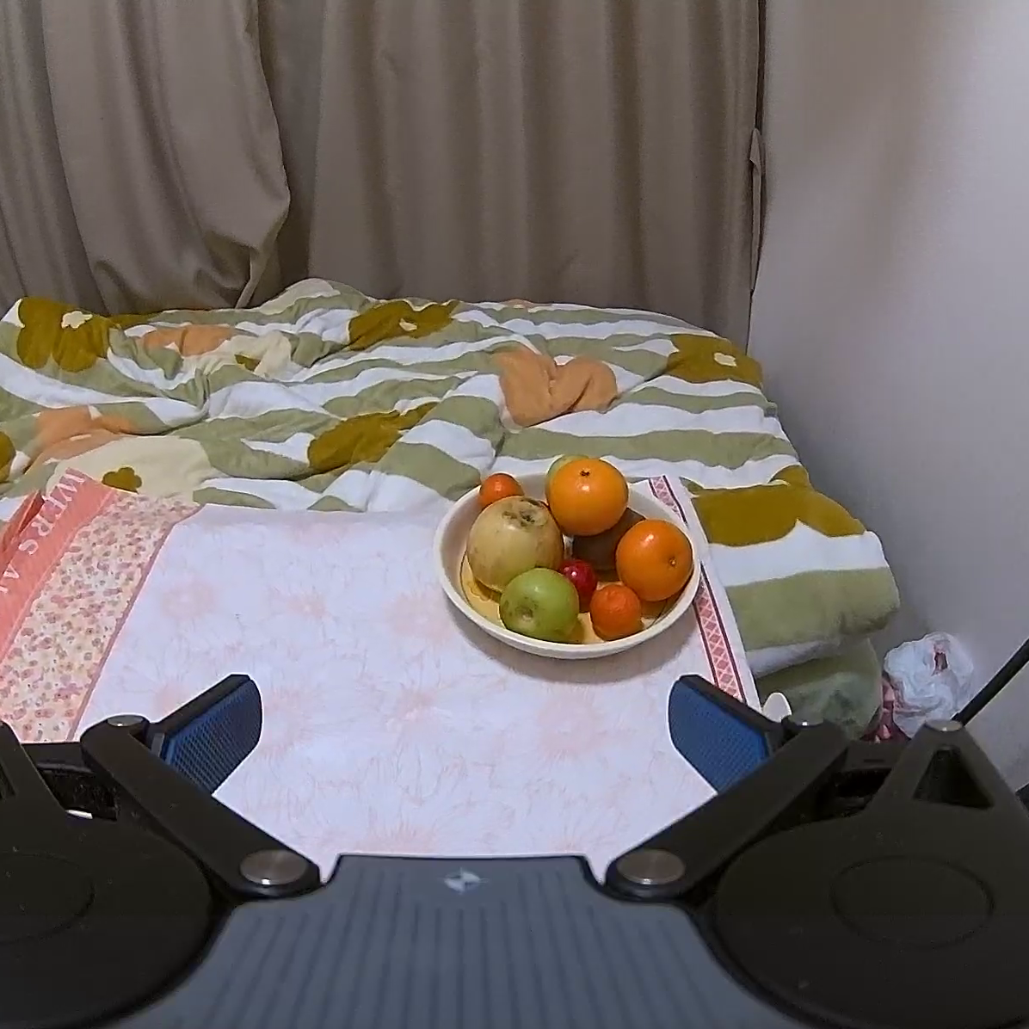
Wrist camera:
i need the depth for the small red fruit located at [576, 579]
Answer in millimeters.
449 millimeters.
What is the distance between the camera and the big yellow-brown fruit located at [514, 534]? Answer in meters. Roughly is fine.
About 0.45 meters.
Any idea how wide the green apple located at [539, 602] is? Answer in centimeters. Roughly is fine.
Looks like 5 centimeters.
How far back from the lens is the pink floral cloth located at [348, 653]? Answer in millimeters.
445 millimeters, roughly.
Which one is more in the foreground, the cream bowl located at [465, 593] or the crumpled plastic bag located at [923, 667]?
That's the cream bowl.
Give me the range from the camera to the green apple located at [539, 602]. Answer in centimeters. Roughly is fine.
I'd say 41 centimeters.
